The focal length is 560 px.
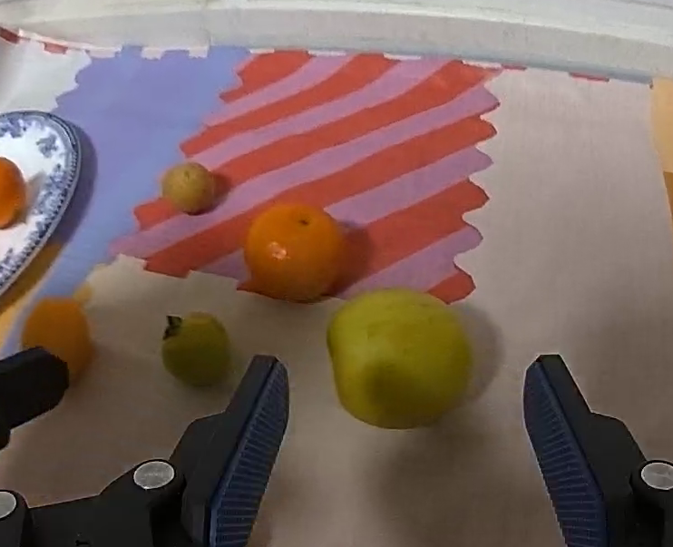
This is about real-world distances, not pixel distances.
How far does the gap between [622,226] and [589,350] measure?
7.7cm

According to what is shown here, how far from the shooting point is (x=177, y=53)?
39.2cm

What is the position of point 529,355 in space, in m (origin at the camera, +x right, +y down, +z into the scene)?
(0.076, 0.034, 0.213)

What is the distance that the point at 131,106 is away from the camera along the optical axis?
0.367 metres

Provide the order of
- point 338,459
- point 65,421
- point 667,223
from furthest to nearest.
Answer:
point 667,223
point 65,421
point 338,459

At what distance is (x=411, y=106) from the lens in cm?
32.8

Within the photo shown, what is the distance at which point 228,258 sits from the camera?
26.6 centimetres

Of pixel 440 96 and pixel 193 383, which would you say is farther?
pixel 440 96

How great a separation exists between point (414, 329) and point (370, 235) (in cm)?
9.6

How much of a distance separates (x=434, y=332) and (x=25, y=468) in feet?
0.593

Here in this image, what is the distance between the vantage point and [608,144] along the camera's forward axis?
0.936 ft

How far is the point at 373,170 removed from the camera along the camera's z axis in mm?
293

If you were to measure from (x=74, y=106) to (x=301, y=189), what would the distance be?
222mm

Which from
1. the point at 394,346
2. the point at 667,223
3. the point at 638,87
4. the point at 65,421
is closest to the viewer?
the point at 394,346

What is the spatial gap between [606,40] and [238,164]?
234mm

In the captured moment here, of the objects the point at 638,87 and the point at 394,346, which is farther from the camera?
the point at 638,87

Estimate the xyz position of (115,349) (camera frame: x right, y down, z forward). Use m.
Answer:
(-0.101, 0.036, 0.239)

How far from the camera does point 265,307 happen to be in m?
0.245

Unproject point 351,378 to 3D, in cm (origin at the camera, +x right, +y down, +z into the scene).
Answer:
(0.4, 3.4, 18.0)

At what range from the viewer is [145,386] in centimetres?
22.6

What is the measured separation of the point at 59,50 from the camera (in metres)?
0.415

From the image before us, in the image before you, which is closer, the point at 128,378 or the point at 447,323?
the point at 447,323

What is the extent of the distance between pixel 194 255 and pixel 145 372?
0.067 meters
